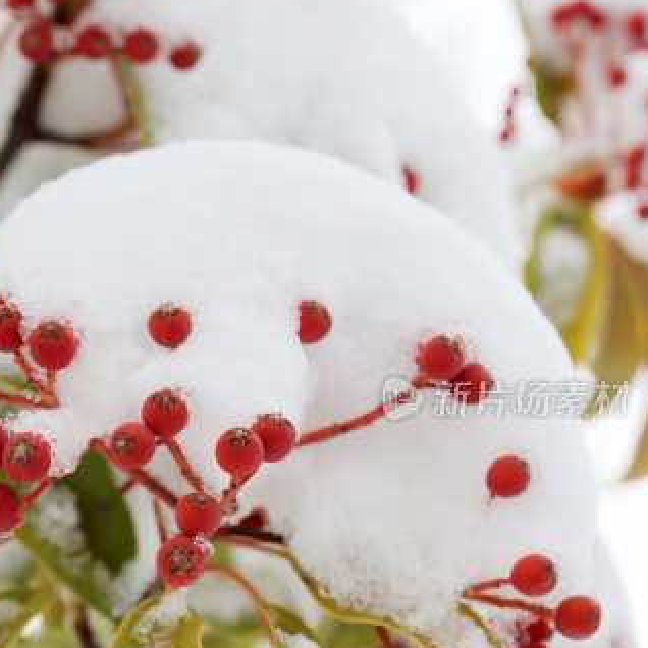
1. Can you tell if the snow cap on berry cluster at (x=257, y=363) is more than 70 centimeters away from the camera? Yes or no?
no
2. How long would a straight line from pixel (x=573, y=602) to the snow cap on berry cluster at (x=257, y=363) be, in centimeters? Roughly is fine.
I'd say 8 centimeters.
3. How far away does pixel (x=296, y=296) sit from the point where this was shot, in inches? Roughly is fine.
Looks like 16 inches.
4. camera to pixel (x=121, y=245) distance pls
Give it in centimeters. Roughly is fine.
About 41 centimeters.
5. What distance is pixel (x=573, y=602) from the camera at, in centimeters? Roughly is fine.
Looks like 39 centimeters.
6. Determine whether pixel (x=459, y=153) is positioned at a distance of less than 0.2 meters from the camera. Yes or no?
no
